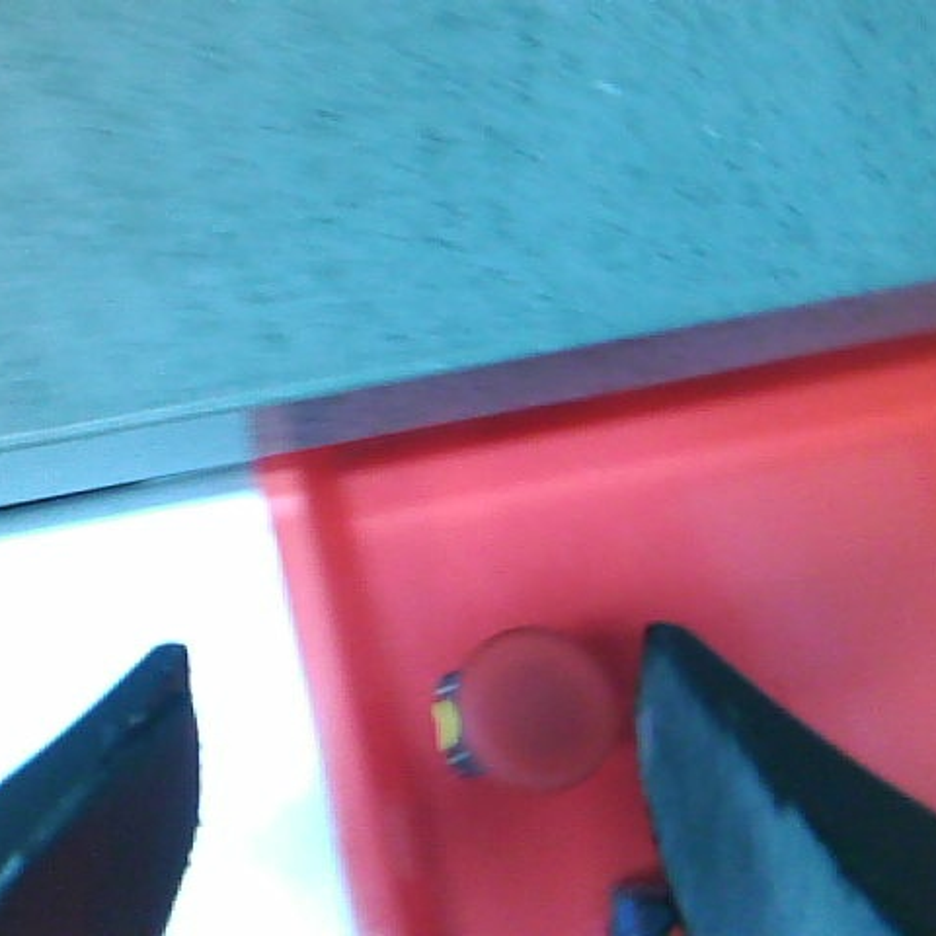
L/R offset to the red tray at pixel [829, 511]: right: 5.2 inches
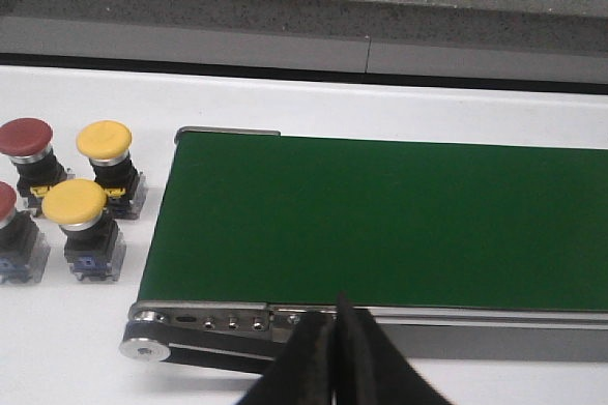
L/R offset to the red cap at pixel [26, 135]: left: 8.5 inches
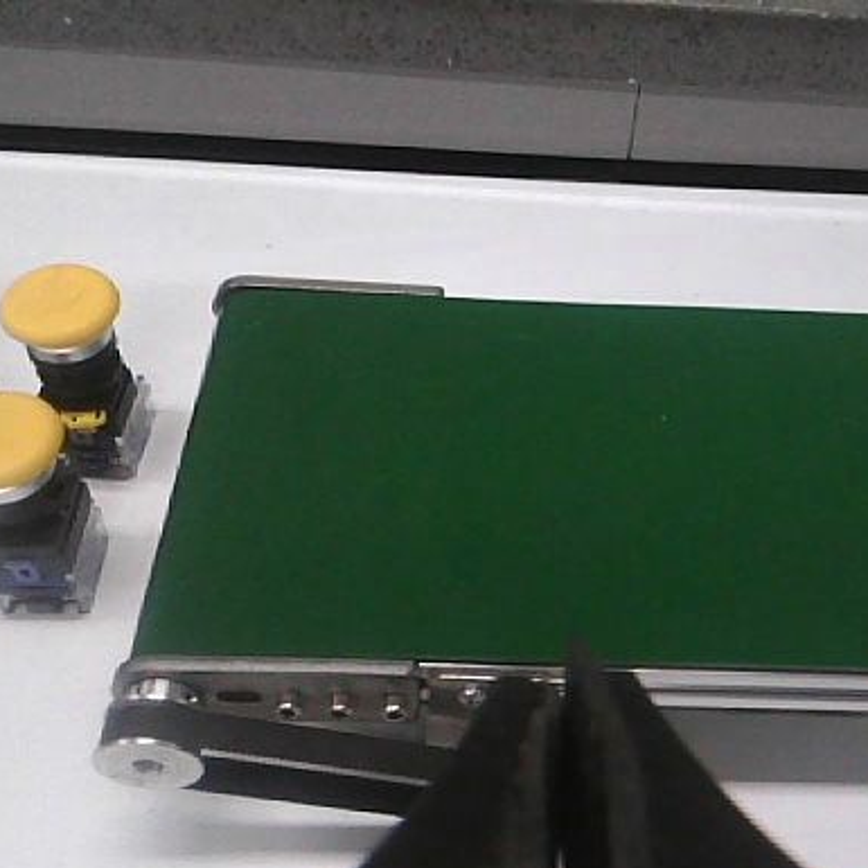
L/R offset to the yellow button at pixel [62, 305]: left: 6.4 inches
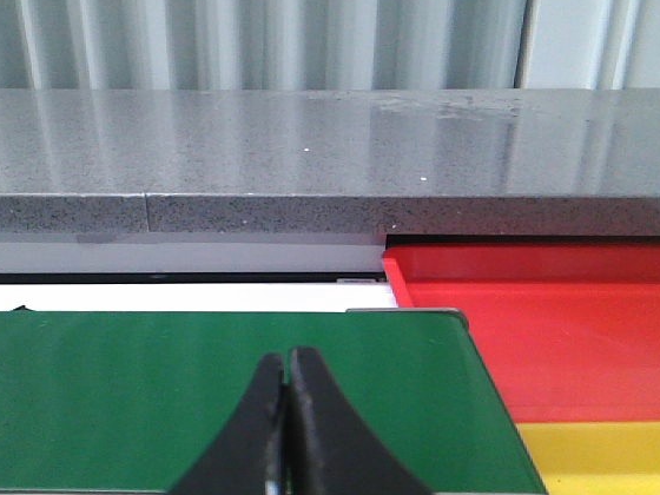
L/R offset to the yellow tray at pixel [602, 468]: right: 7.1 inches
